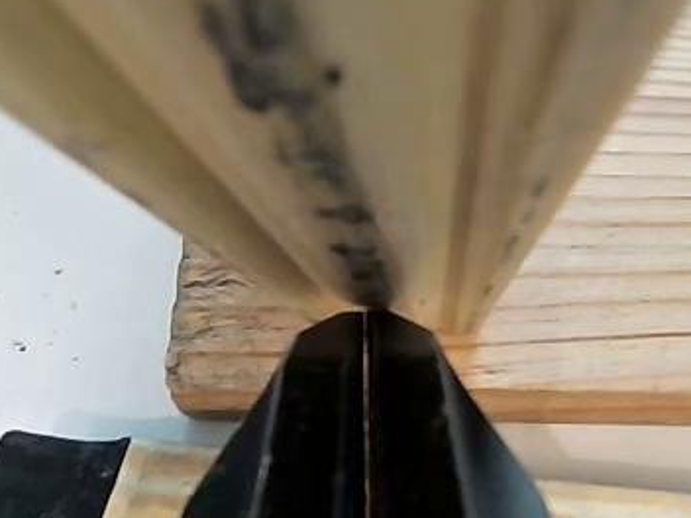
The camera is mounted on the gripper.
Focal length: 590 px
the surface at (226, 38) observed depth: 51 mm
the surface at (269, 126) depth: 59 mm
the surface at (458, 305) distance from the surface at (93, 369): 97 mm
